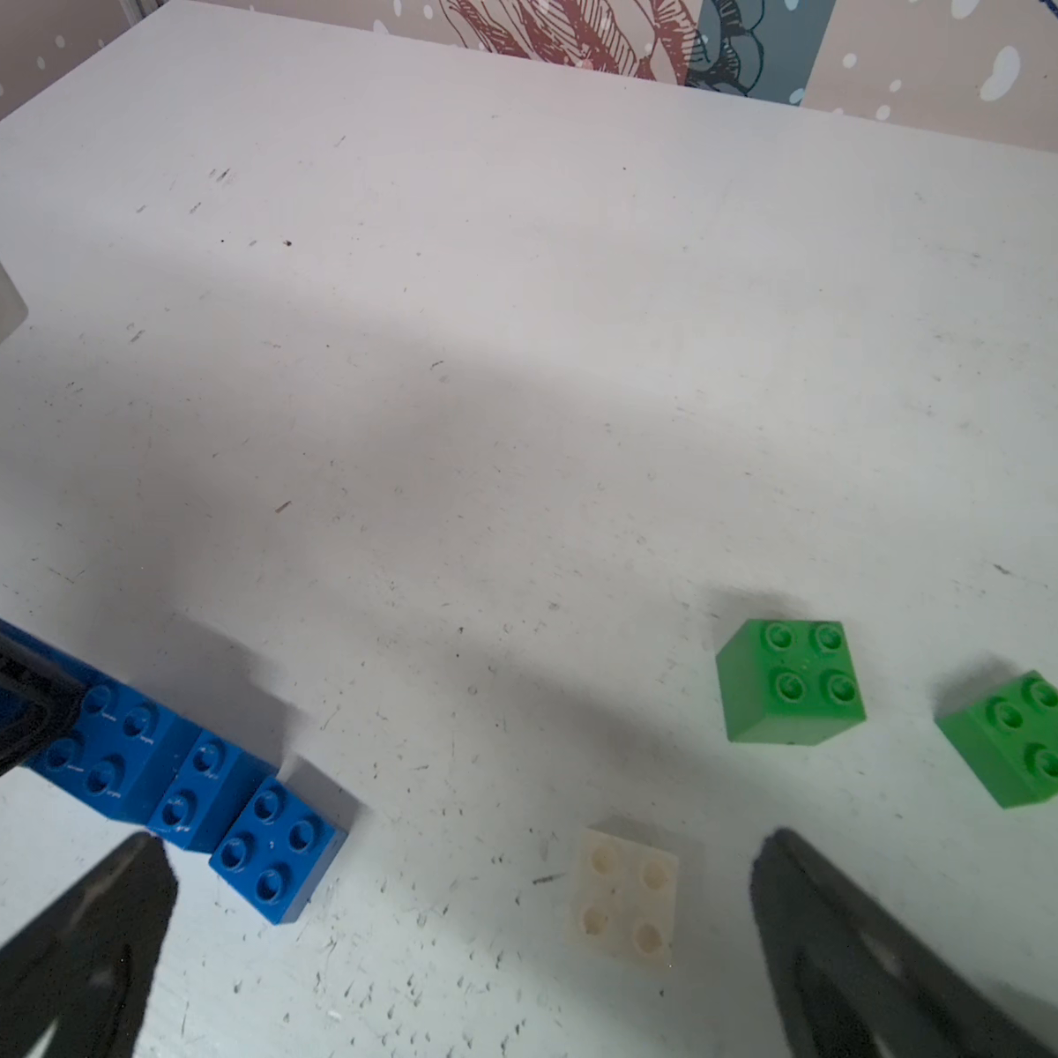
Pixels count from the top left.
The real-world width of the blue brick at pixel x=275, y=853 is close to 3.4 centimeters.
